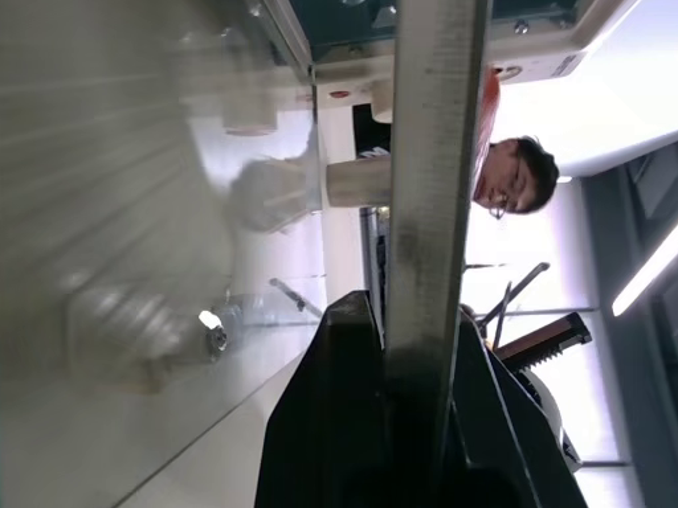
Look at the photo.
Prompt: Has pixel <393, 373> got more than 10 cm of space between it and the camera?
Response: no

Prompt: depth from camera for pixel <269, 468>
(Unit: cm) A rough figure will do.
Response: 6

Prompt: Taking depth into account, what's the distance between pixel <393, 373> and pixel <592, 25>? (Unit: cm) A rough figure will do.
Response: 28

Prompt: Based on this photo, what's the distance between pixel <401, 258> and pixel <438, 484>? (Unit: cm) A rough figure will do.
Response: 3

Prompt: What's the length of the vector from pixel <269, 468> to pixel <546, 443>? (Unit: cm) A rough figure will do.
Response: 3

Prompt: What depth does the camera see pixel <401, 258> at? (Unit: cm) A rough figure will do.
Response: 6

